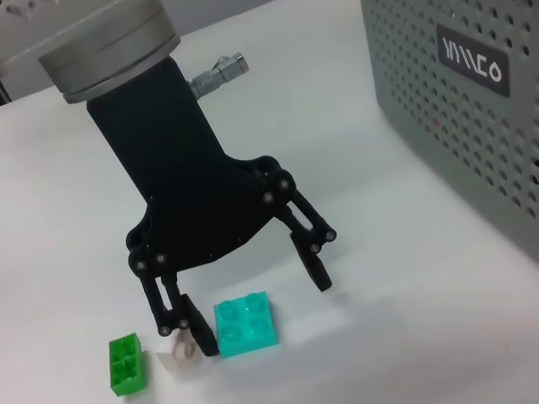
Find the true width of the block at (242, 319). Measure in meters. ~0.031 m
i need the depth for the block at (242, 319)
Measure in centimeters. ~32.0 cm
